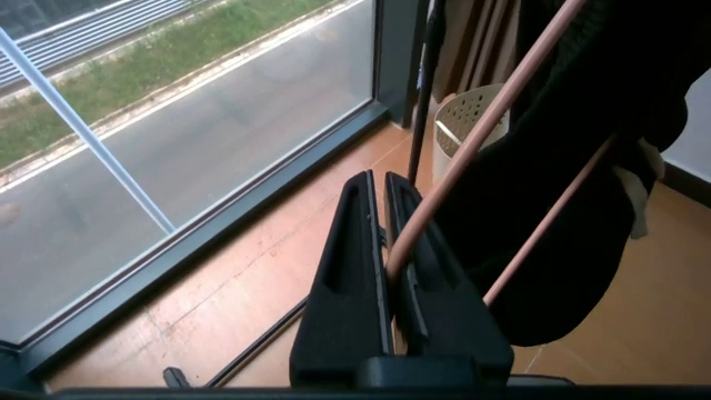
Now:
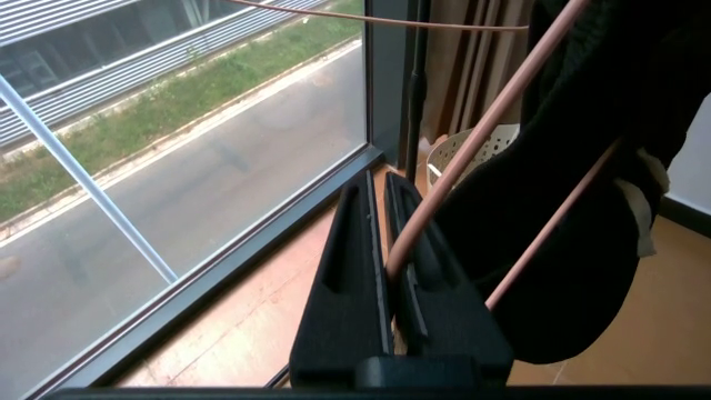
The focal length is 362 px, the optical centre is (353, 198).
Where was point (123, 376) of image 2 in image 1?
[124, 319]
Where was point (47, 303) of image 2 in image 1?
[49, 250]
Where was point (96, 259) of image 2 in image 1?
[95, 209]
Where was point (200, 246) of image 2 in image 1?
[199, 199]
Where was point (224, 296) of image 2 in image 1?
[223, 249]
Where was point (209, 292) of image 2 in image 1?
[208, 245]
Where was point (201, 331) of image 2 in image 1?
[200, 282]
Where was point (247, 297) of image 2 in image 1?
[245, 251]
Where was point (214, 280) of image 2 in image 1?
[213, 234]
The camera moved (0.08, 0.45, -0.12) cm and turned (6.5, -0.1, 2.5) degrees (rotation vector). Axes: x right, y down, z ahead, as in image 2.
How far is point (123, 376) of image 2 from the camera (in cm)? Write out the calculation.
Same point in image 1: (124, 319)
Lens distortion: small
Corrected for the turn = (124, 319) rotated by (-6.5, 0.1, -2.5) degrees = (121, 377)
Parallax in x = 121 - 123 = -2 px, too small to triangulate
Estimated depth ≈ 94.1 cm
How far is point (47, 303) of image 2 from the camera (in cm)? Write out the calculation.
Same point in image 1: (49, 250)
Lens distortion: small
Corrected for the turn = (49, 250) rotated by (-6.5, 0.1, -2.5) degrees = (46, 306)
Parallax in y = 306 - 303 = 3 px, too small to triangulate
Estimated depth ≈ 82.2 cm
